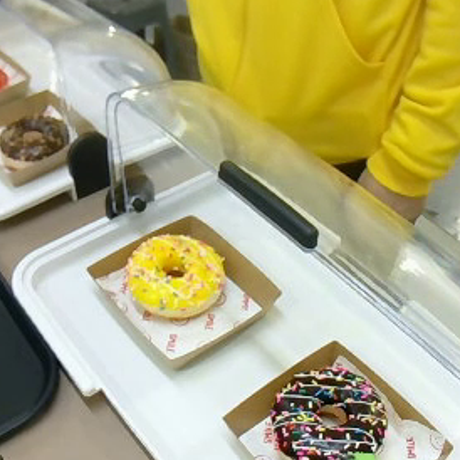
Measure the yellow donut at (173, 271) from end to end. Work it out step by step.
Physical size ~ 9.3 cm
Edges: (126, 277), (224, 277)
Size in the image = 224 - 126 = 98 px
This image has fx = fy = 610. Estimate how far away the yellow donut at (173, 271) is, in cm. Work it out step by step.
Distance = focal length * physical size / size in the image = 610 * 9.3 / 98 = 57.9 cm
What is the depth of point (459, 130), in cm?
58.7
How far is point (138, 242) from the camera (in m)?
0.63
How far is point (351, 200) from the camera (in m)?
0.45
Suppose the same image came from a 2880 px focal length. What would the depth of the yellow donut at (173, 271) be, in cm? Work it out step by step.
Distance = focal length * physical size / size in the image = 2880 * 9.3 / 98 = 273.3 cm
